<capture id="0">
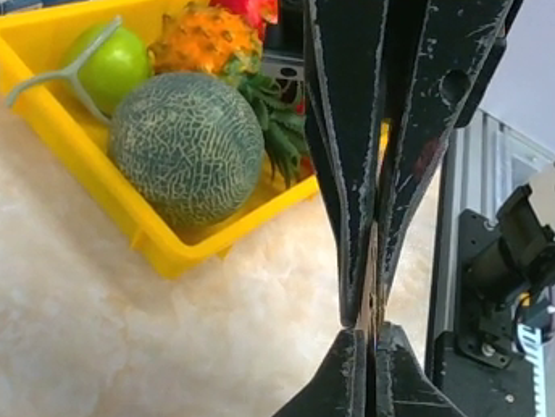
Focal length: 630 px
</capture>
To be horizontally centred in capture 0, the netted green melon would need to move right.
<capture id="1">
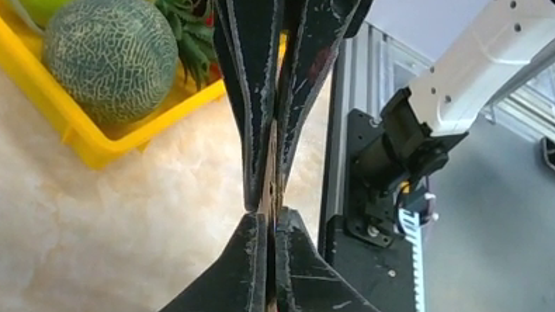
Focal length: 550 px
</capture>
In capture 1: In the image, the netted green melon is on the left.
